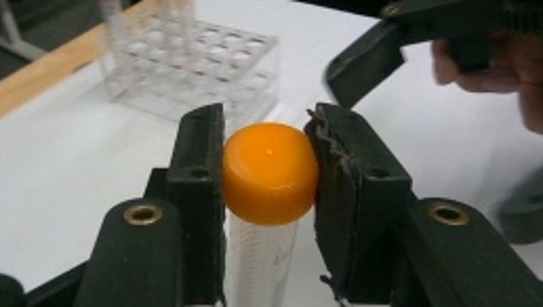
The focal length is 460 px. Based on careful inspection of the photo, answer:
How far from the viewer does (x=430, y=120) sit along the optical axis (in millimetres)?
438

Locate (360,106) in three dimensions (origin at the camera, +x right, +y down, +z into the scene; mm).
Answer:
(85, -47, 454)

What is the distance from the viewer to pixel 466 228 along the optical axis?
0.232 feet

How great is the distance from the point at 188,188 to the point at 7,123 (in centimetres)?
43.8

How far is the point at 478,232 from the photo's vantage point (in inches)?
2.77

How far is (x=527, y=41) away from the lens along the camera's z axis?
8.75 inches

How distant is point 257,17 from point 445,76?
1.288ft

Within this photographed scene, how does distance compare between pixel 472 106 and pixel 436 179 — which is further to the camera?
pixel 472 106

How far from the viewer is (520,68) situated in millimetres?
235

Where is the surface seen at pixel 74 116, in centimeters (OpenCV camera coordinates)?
(-19.8, -3.7, 44.0)

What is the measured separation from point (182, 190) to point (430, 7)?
175 mm

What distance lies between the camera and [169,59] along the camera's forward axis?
39.3cm

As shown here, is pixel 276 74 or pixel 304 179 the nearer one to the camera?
pixel 304 179

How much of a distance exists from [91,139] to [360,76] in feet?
0.95

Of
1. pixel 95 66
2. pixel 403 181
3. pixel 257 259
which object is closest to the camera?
pixel 403 181

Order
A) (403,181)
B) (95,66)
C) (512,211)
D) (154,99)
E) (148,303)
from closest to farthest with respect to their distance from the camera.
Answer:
(148,303) < (403,181) < (512,211) < (154,99) < (95,66)

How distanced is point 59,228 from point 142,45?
0.595 ft

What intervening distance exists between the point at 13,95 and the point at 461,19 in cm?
47.9

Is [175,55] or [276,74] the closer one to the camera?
[175,55]

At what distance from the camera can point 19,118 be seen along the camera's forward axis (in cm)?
43.8

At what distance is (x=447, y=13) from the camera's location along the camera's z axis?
0.21 m

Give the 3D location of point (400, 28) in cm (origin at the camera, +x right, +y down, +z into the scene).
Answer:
(6.0, -5.9, 21.8)

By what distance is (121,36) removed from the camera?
1.348ft
